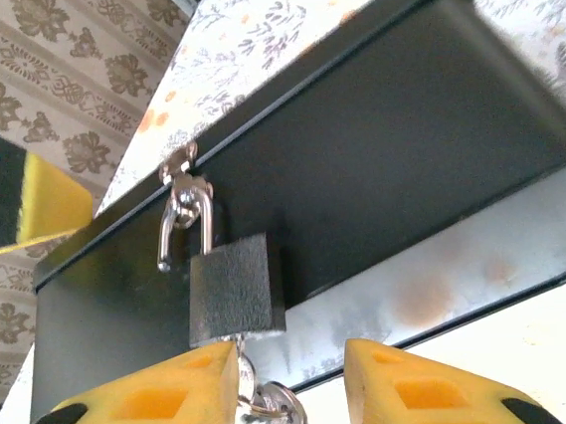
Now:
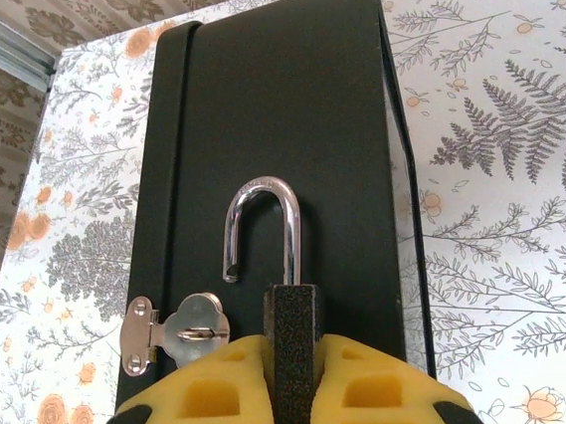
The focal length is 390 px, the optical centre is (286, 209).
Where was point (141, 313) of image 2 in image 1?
moved
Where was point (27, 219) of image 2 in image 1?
[154, 113]
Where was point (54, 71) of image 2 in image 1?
out of view
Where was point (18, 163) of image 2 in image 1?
[158, 72]
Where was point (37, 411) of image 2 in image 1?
hidden
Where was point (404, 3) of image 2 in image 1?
out of view
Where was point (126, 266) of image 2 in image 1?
hidden
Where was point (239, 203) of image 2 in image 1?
moved
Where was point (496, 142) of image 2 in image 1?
out of view
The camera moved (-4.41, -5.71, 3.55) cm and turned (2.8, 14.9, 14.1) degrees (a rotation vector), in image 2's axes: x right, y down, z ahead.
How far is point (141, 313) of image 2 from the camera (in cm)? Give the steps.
Match in image 1: it moved, so can't triangulate
Depth by eye ~ 11.6 cm
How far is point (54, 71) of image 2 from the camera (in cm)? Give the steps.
Match in image 1: out of view, so can't triangulate
Depth by eye ~ 57.0 cm
